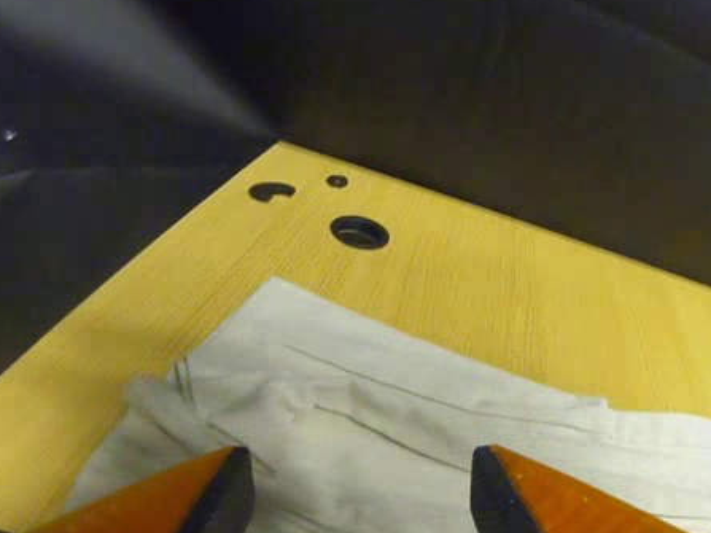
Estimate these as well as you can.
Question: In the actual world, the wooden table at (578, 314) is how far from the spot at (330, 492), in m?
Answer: Roughly 0.310 meters in a straight line.

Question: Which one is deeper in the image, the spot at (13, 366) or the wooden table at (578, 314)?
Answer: The wooden table at (578, 314).

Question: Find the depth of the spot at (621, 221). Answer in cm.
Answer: Estimated at 50.5 centimeters.

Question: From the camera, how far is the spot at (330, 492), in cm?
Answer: It's about 22.0 centimeters away.

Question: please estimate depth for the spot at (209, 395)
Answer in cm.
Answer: 25.8 centimeters.

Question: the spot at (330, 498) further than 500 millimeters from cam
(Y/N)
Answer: N

